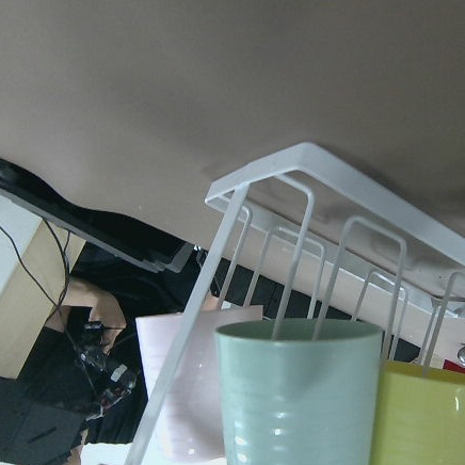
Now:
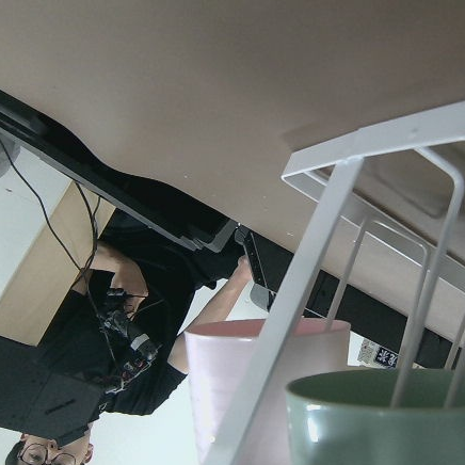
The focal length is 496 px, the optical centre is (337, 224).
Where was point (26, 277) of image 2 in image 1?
[2, 315]
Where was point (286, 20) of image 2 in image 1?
[180, 100]
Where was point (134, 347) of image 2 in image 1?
[115, 378]
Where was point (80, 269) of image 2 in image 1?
[54, 303]
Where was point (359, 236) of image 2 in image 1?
[267, 238]
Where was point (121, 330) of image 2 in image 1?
[97, 364]
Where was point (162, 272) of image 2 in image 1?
[135, 302]
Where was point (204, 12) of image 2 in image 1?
[128, 95]
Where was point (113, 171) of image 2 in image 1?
[78, 207]
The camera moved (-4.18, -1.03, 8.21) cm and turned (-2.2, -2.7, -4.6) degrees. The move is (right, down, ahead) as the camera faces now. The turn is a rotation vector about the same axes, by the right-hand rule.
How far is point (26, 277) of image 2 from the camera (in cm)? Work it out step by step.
In image 1: (2, 315)
Lens distortion: small
Without the rotation = (2, 315) rotated by (2.2, 2.7, 4.6) degrees = (31, 268)
Disparity in y = 268 - 277 = -9 px, too small to triangulate
Depth ≈ 91.9 cm
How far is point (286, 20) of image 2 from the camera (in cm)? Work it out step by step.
In image 1: (180, 100)
Lens distortion: small
Without the rotation = (180, 100) rotated by (2.2, 2.7, 4.6) degrees = (215, 70)
Disparity in x = 215 - 286 = -71 px
Pixels from centre = 215 - 337 = -122 px
Depth = (focal length * move right - pixels from centre * move ahead) / disparity = (496 * (-4.18) - (-122) * 8.21) / (-71) = (-2073.28 - (-1001.62)) / (-71) = -1071.66 / (-71) = 15.1 cm
